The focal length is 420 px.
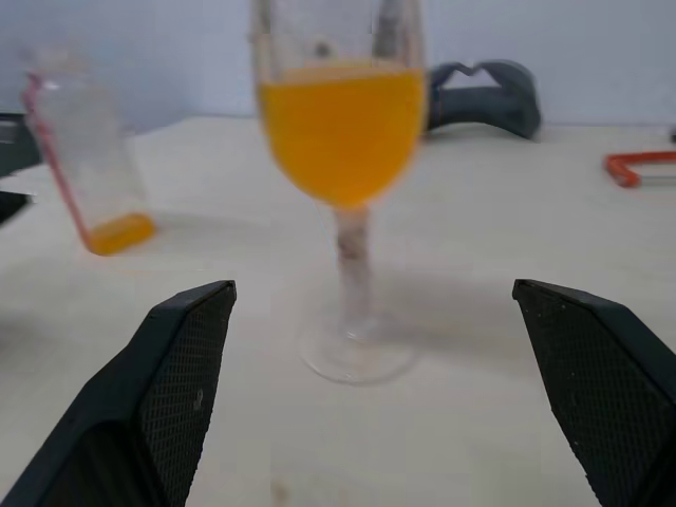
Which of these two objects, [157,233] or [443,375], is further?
[157,233]

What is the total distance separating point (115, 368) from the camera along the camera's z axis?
0.06 m

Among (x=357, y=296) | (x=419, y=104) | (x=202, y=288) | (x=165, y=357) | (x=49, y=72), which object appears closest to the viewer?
(x=165, y=357)

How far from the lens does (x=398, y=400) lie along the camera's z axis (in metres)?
0.19

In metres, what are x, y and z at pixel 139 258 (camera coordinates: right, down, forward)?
(-0.158, 0.003, 0.342)

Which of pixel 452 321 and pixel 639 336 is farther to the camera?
pixel 452 321

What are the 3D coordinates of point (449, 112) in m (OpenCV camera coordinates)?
(0.152, -0.184, 0.535)

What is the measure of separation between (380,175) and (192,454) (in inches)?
4.81

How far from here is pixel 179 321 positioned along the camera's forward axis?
0.07 metres

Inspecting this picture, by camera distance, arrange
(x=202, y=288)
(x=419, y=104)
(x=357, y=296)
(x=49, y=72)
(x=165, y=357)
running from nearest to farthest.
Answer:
(x=165, y=357), (x=202, y=288), (x=419, y=104), (x=357, y=296), (x=49, y=72)

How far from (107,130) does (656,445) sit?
1.228 feet

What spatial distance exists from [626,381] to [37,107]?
0.36 meters

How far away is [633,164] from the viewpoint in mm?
413

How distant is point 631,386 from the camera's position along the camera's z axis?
64 millimetres

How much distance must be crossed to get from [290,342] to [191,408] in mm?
160

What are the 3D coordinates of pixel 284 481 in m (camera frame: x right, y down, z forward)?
(-0.018, 0.088, 0.160)

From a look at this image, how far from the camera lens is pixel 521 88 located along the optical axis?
1.547ft

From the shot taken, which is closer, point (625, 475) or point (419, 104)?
point (625, 475)

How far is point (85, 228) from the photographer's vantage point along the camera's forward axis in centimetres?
34.1

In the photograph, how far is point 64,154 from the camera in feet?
1.02

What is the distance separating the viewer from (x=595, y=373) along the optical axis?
7.3cm

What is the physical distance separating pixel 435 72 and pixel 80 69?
1.221ft
